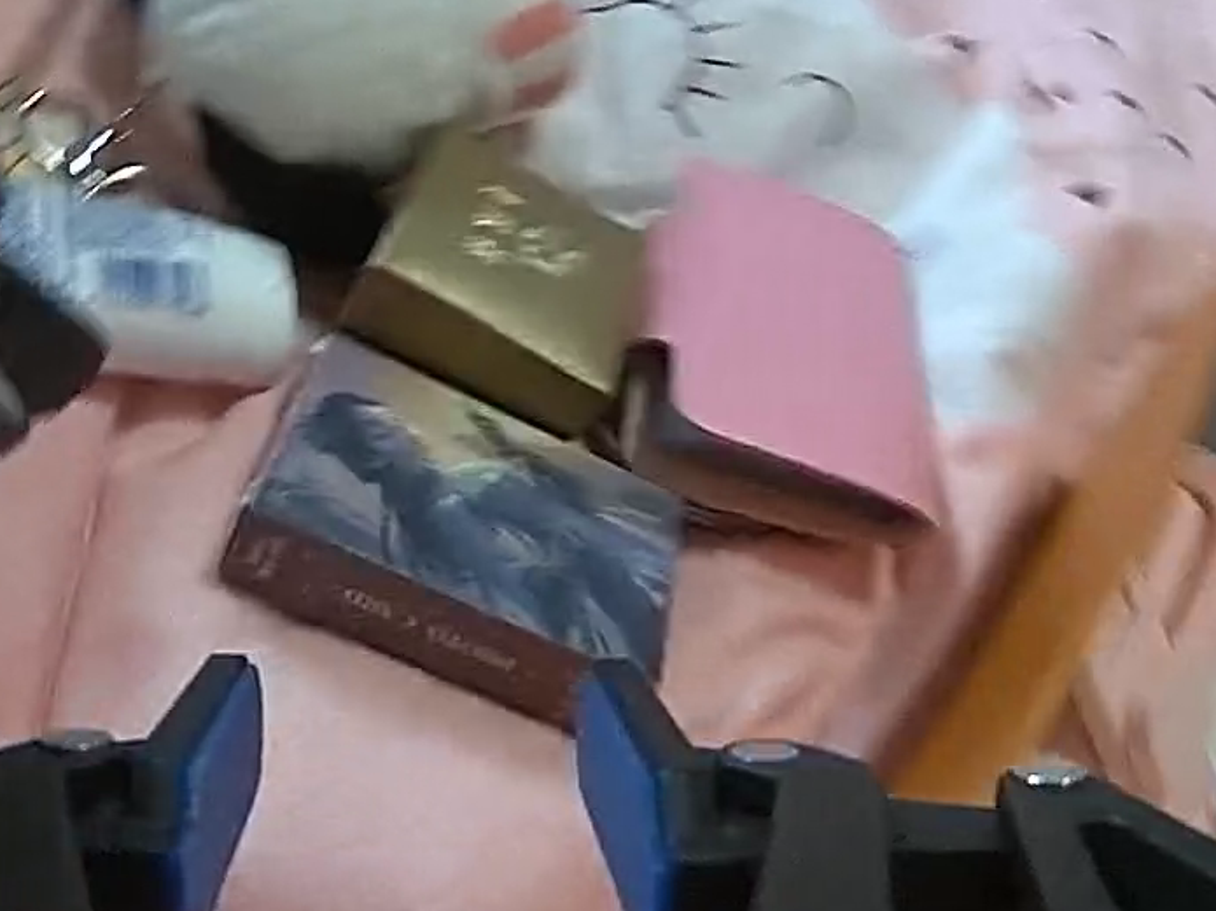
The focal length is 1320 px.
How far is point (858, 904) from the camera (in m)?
0.075
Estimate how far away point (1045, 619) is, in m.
0.231
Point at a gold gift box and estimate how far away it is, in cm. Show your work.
Pixel: (494, 284)
Endpoints: (391, 222), (627, 344)
Span in pixels = sqrt((627 - 391)^2 + (344 - 222)^2) = 266 px
Real span: about 6.0 cm
Depth = focal length * real span / span in pixels = 1320 * 6.0 / 266 = 29.8 cm
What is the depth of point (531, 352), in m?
0.284
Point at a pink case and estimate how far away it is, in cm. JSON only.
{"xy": [775, 299], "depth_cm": 32.4}
